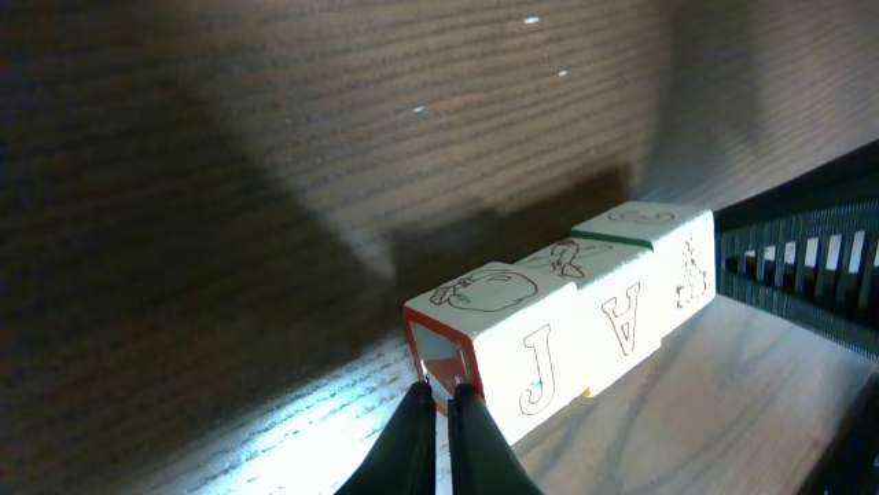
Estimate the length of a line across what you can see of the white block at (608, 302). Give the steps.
True span ~ 3.7 cm
Edge pixels: (575, 239), (639, 362)
Span in pixels = sqrt((639 - 575)**2 + (362 - 239)**2) = 139 px
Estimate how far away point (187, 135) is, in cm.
8.1
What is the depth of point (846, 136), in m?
0.26
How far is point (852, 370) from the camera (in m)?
0.33
